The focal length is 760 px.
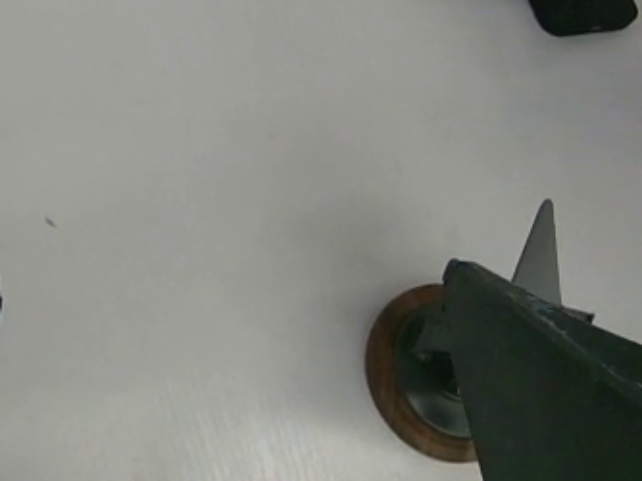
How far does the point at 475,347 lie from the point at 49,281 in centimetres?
28.3

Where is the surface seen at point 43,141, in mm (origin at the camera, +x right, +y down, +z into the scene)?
(-150, -53, 391)

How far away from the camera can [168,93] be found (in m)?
0.424

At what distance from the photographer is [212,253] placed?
1.314 feet

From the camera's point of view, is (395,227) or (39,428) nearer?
(39,428)

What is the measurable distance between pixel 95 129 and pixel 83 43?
57 mm

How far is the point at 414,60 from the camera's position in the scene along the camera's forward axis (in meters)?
0.487

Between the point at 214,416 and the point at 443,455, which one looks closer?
the point at 214,416

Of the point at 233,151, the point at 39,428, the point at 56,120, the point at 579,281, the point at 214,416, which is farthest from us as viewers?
the point at 579,281

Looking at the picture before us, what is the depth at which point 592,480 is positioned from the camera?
0.314ft

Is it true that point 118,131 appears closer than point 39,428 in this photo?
No

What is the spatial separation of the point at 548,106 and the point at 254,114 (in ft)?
0.655

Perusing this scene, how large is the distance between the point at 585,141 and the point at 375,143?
0.480 ft

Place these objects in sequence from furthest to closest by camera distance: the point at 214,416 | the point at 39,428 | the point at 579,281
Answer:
the point at 579,281
the point at 214,416
the point at 39,428

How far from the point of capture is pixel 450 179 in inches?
18.24

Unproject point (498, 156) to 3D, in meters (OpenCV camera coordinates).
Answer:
(0.109, -0.052, 0.481)

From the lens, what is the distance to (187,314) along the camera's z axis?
1.262 ft

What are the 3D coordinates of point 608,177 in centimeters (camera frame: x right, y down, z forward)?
(18.1, -4.1, 50.2)

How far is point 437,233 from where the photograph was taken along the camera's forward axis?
44.8 cm

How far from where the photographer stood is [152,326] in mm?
377

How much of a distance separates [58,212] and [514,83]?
30.4 centimetres

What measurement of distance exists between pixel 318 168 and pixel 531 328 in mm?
332

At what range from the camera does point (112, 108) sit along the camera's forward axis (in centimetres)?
41.0
